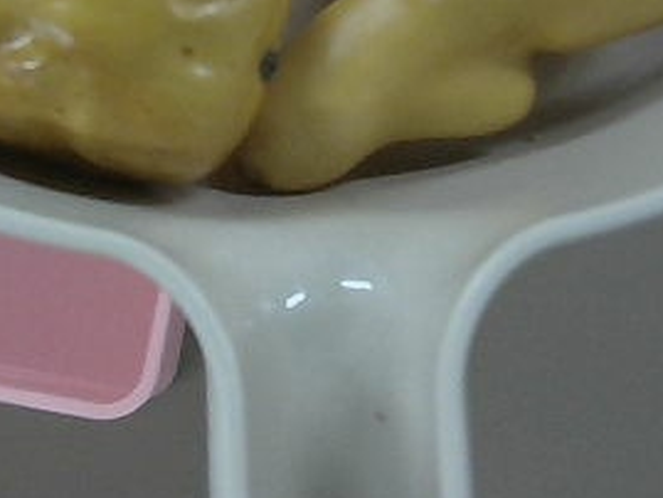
foreground pick, the surface at (x=220, y=151) vs the surface at (x=205, y=341) - the surface at (x=205, y=341)
depth at the surface at (x=504, y=97) - 17.1 cm
the surface at (x=351, y=163) depth - 17.2 cm
camera depth of the surface at (x=72, y=55) - 14.7 cm
camera range to the surface at (x=161, y=195) - 15.8 cm
spatial distance the surface at (x=220, y=151) to the surface at (x=72, y=55) - 2.6 cm
dist the surface at (x=504, y=97) to the surface at (x=351, y=163) - 2.5 cm
the surface at (x=358, y=131) depth (from camera) - 16.7 cm
